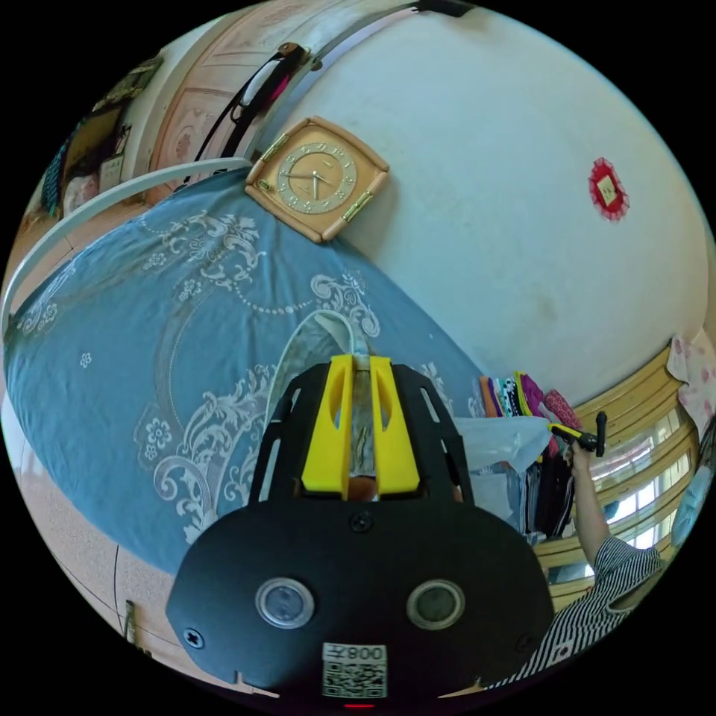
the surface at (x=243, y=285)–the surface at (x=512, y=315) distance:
100.4cm.
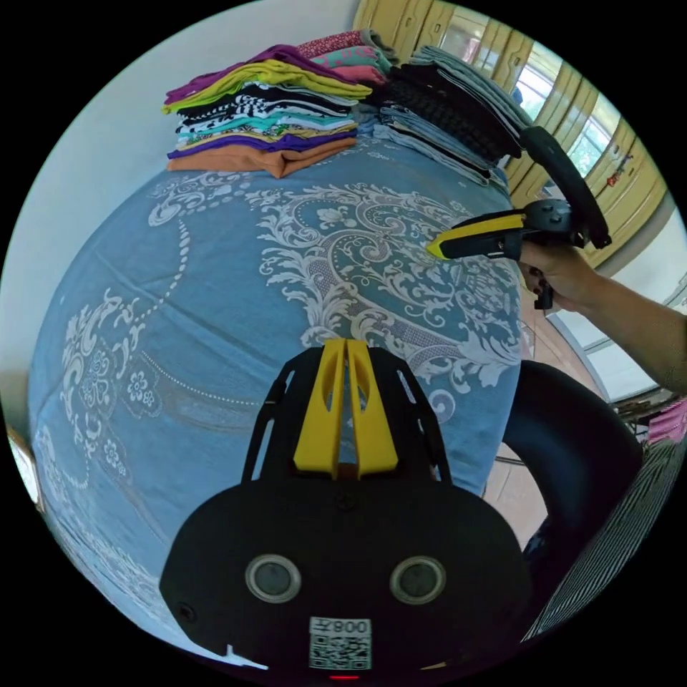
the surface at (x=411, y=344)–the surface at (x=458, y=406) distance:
9.4cm.
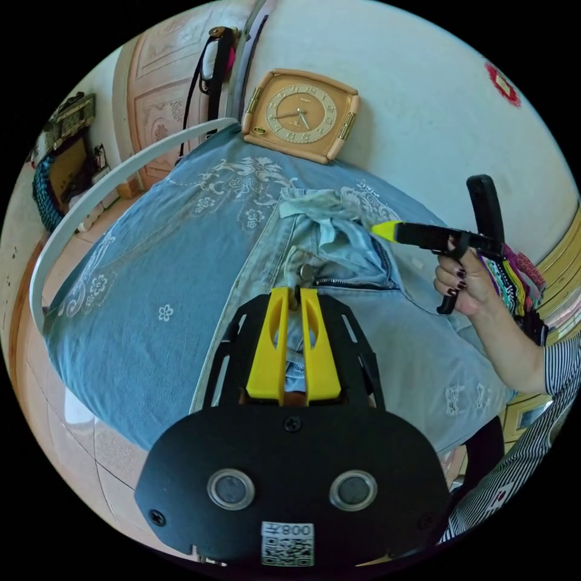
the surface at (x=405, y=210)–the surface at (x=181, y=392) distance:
78.8cm.
